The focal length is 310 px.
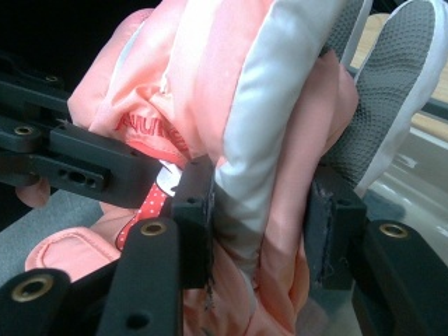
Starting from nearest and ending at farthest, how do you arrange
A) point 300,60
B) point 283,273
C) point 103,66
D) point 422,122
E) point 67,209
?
point 300,60 < point 283,273 < point 103,66 < point 422,122 < point 67,209

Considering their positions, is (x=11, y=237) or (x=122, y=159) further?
(x=11, y=237)

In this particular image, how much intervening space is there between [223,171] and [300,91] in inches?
1.10

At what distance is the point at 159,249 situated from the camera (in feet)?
0.197

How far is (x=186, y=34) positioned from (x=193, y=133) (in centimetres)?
2.8

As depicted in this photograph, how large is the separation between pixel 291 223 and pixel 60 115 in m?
0.117

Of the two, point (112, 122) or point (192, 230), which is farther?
point (112, 122)

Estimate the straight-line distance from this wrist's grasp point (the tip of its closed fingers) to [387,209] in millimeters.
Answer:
194

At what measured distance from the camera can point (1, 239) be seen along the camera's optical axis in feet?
4.513

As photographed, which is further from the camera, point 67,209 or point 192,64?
point 67,209

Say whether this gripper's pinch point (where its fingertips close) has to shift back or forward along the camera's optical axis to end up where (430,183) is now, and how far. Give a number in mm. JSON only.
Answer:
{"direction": "forward", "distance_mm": 137}

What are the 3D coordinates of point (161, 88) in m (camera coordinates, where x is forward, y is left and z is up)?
(0.095, 0.020, 0.025)

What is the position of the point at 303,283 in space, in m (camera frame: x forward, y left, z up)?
(0.099, -0.026, -0.038)

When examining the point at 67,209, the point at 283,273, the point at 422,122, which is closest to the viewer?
the point at 283,273

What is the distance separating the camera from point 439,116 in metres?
0.200

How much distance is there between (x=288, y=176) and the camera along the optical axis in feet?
0.274

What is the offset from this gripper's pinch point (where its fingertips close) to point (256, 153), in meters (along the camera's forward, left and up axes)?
(-0.036, 0.001, 0.010)

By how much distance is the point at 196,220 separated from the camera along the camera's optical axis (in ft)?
0.232

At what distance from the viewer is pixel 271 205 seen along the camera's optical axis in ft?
0.283

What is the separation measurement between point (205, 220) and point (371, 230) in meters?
0.038

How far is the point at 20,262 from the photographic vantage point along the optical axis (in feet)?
4.129

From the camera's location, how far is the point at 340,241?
75 mm

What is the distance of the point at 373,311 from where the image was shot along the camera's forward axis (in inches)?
2.58

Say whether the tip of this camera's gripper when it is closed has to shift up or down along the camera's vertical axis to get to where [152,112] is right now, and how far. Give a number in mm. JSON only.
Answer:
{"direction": "up", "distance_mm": 24}

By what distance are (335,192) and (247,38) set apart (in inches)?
1.73

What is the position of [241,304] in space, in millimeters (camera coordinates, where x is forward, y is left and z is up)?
(86, -5, -39)

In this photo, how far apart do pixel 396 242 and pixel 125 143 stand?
0.081 metres
